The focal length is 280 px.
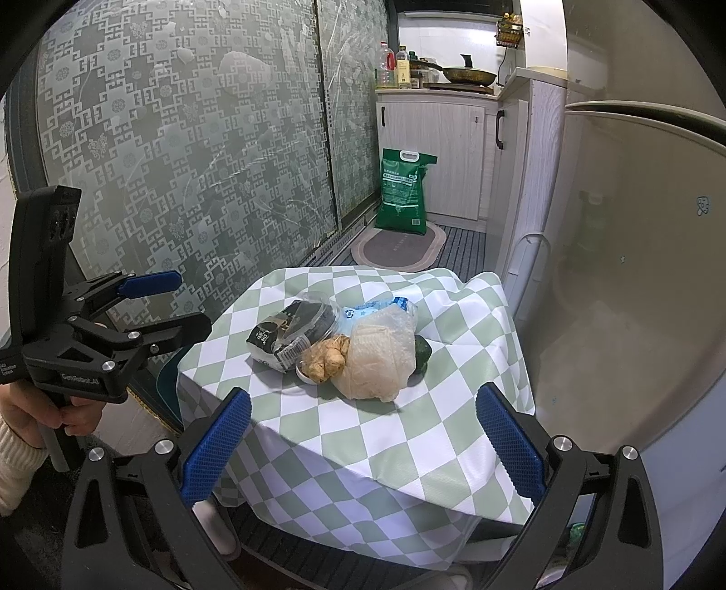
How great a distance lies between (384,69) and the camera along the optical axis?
100.3 centimetres

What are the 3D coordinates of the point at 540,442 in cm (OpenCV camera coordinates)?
(5.5, 4.2, 6.5)

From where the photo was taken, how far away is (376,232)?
1.38m

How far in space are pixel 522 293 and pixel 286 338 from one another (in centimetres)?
51.7

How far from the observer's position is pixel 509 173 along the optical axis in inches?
18.77

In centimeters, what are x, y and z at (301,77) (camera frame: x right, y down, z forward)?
(-19.4, -73.1, 65.3)

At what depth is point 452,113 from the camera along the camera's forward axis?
1.02m

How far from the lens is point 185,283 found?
0.53 meters

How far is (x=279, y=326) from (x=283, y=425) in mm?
82

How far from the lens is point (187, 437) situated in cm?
7.0

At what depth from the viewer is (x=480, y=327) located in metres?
0.24

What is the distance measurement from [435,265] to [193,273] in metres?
0.92

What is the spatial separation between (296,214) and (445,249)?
27.83 inches

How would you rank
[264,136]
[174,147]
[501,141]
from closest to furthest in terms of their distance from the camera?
1. [174,147]
2. [264,136]
3. [501,141]

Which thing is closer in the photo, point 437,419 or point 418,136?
point 437,419

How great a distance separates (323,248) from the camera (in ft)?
3.48

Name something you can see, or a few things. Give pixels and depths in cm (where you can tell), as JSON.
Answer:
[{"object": "cloudy plastic bag", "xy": [381, 358], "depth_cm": 19.2}, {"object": "clear plastic lid", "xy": [317, 315]}]

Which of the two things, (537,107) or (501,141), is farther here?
(501,141)
